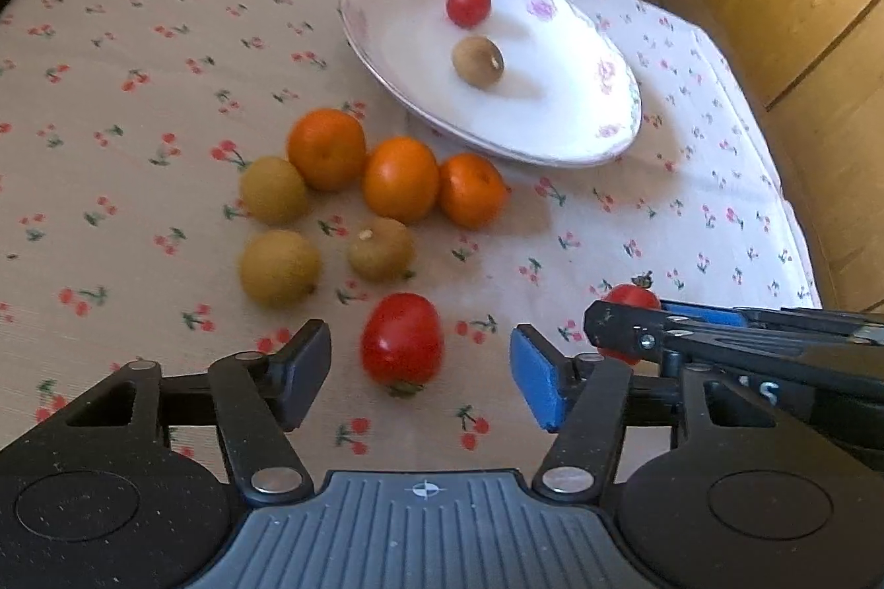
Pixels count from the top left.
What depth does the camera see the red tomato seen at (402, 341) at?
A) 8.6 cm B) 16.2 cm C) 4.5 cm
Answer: B
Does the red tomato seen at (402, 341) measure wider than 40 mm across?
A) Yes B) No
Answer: B
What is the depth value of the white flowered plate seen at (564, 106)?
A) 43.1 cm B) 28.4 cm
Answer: B
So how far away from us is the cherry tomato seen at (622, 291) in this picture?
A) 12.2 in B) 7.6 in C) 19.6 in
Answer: B
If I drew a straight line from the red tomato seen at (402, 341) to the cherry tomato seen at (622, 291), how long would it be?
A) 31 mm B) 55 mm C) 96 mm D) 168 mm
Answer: C
